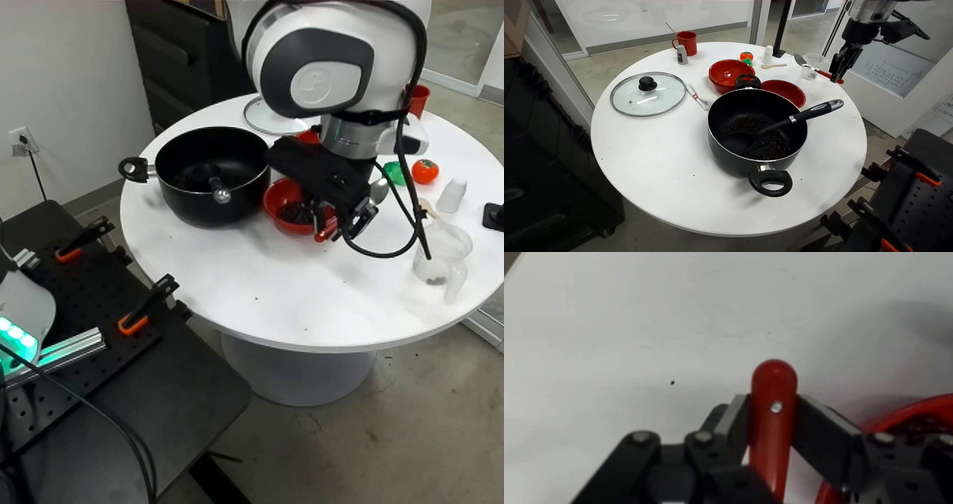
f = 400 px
What distance separates the spoon near (774, 449) from the camera in centimetres? Digits only.
16.3
How far is it from point (592, 307) over to the spoon near (774, 449) in centimetres? Digits only.
15.6
distance camera point (717, 252)
Give it in centimetres. Digits only.
24.9
does point (590, 475) sit further than 10 centimetres away from the lens
Yes
Please report the distance between the lens and point (549, 332). Give it in centimetres. Digits only.
25.1
which one closer to camera, point (592, 307) or point (605, 493)?
point (605, 493)
What is the depth value of point (580, 356) in centimetres? Digits only.
25.8
what is distance of point (861, 315) to the camera
Give it in centimetres. Digits only.
27.3
